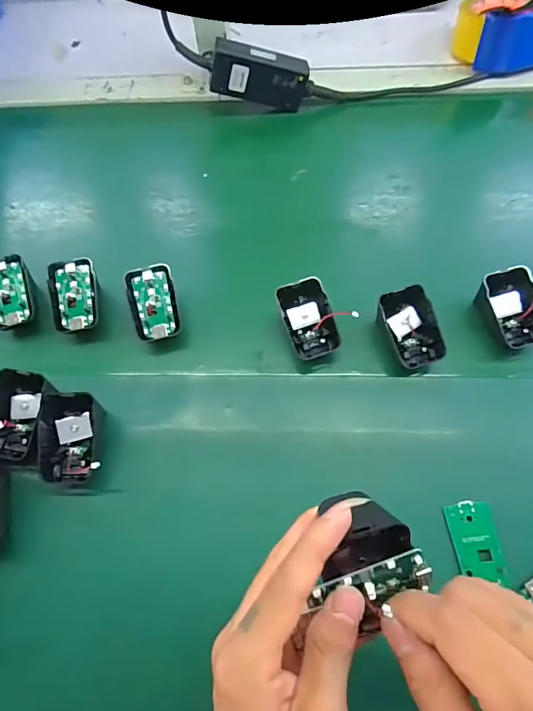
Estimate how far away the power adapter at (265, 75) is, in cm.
52.4
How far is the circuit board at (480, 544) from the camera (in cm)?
31.6
